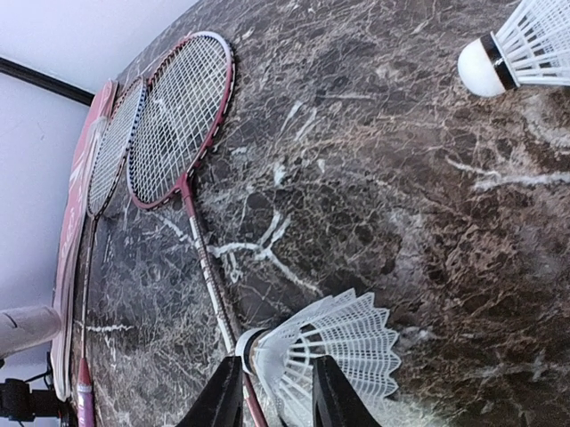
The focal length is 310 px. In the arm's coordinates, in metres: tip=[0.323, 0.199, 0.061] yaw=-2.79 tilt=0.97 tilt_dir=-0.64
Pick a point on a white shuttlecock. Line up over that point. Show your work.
White shuttlecock: pixel (343, 326)
Spot straight below the gripper: (347, 350)
Offset right in the picture ≈ -0.002 m
Offset up in the picture ≈ 0.012 m
Picture right, in the arm's axes = (cos(yaw), sin(yaw)) = (cos(-2.79), sin(-2.79)) = (-0.939, -0.344)
Picture up, in the arm's axes = (-sin(yaw), cos(yaw)) = (0.344, -0.939)
Move = offset right * picture right + offset up * picture up = -0.002 * (-0.939, -0.344) + 0.012 * (0.344, -0.939) = (0.006, -0.011) m
Goal = tip + move = (0.323, 0.199) + (0.006, -0.011) = (0.329, 0.188) m
Distance to move = sqrt(0.006^2 + (-0.011)^2) = 0.013 m
Already lined up (within 0.02 m)? 0.013 < 0.02, so yes
